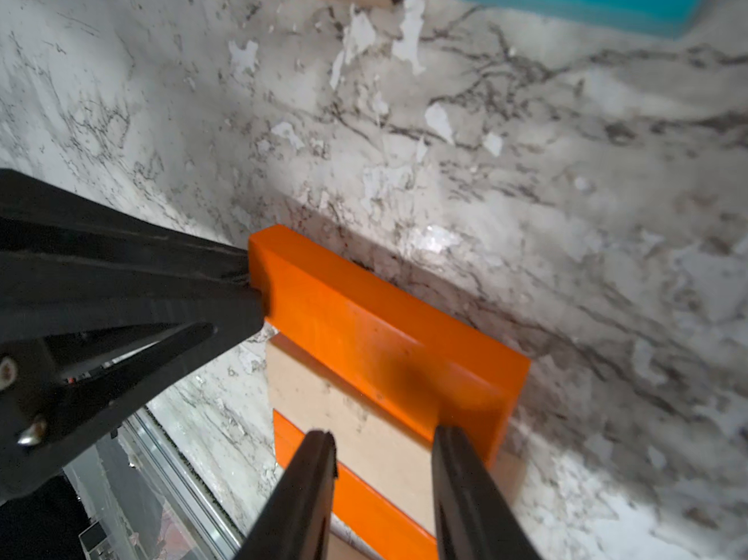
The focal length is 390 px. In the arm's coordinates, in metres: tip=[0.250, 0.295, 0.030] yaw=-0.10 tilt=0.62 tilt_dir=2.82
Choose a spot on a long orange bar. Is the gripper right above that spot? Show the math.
Long orange bar: at (425, 365)
Spot straight below the gripper: (399, 426)
Offset right in the image ~ 0.008 m
Offset up in the image ~ 0.022 m
Image right, in the arm's axes = (cos(yaw), sin(yaw)) = (cos(-0.10), sin(-0.10)) = (0.995, -0.100)
Image up, in the arm's axes = (-sin(yaw), cos(yaw)) = (0.100, 0.995)
Move = offset right * image right + offset up * image up = 0.008 * (0.995, -0.100) + 0.022 * (0.100, 0.995) = (0.010, 0.021) m
New position = tip + move = (0.250, 0.295) + (0.010, 0.021) = (0.260, 0.316) m
Distance to move = sqrt(0.010**2 + 0.021**2) = 0.023 m
Lined up (within 0.02 m)? 0.023 >= 0.02, so no
